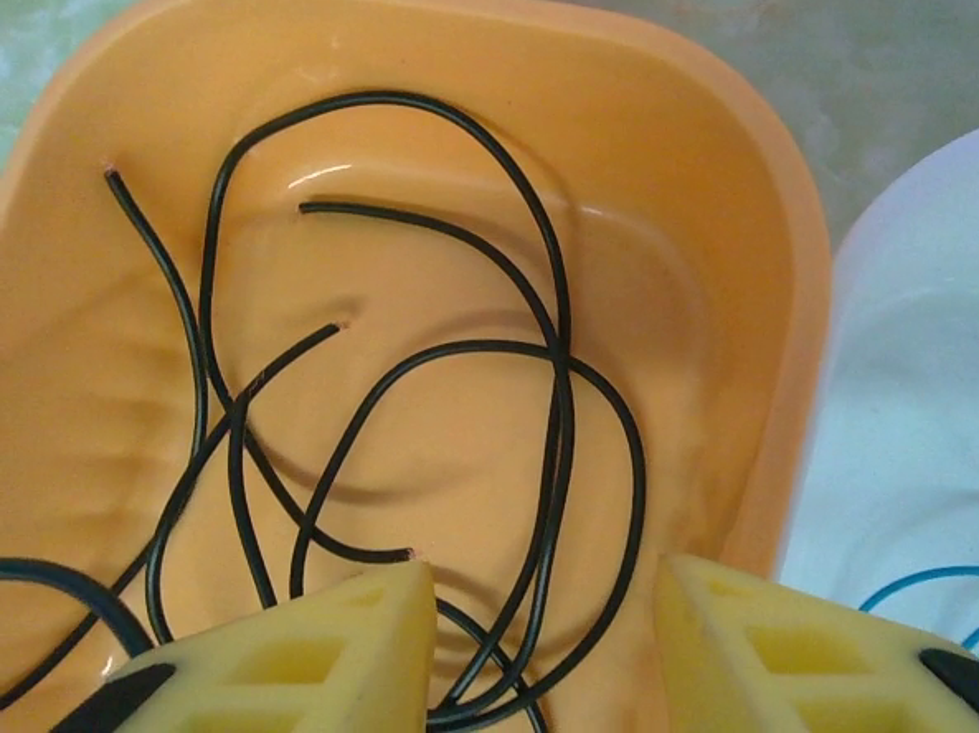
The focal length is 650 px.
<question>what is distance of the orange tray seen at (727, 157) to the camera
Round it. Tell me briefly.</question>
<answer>4 inches or so.</answer>
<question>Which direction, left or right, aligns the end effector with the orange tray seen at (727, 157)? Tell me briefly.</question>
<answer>The answer is right.</answer>
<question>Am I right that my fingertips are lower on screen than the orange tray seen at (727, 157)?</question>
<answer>Yes.</answer>
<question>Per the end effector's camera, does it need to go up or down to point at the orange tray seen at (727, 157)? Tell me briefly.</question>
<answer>The gripper should go up.</answer>
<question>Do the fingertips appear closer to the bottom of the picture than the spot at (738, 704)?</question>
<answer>No.</answer>
